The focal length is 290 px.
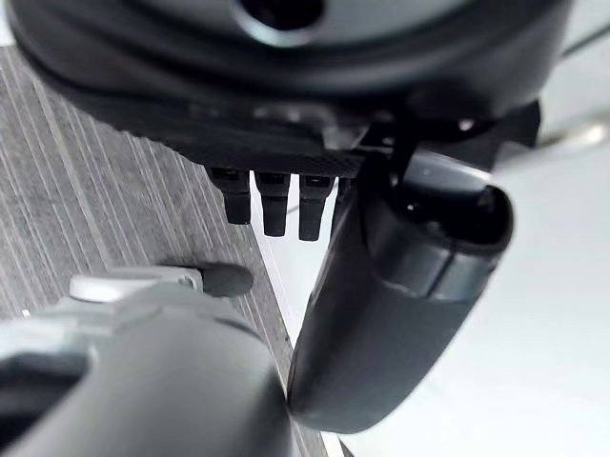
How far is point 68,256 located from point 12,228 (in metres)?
0.09

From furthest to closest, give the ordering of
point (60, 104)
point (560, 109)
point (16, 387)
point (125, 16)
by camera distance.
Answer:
point (60, 104) > point (560, 109) > point (16, 387) > point (125, 16)

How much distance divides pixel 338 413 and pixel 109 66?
9.7 centimetres

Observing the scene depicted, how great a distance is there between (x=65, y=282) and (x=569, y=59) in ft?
2.20

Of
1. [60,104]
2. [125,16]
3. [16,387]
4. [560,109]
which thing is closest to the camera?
[125,16]

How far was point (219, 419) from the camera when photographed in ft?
0.26

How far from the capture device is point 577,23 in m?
0.12

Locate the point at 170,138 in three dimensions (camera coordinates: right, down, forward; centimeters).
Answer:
(-3.5, -2.4, 6.8)

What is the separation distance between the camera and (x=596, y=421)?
0.17 meters

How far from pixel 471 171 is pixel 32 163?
64.4 cm

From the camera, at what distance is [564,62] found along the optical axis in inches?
4.94

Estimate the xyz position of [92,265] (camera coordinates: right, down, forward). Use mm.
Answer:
(-390, 44, 498)

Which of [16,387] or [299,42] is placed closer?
[299,42]

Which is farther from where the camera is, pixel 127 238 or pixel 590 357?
pixel 127 238

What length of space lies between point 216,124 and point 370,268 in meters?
0.04

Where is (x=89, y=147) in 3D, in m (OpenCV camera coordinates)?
(-0.385, -0.155, 0.482)

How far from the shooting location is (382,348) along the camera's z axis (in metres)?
0.07

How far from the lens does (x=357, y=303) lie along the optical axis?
67 mm

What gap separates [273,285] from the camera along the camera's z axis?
0.63 m

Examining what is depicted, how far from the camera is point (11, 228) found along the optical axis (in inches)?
18.11

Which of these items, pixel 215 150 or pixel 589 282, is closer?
pixel 215 150

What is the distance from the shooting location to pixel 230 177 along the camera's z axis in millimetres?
125

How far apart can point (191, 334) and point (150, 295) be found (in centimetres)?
3.8
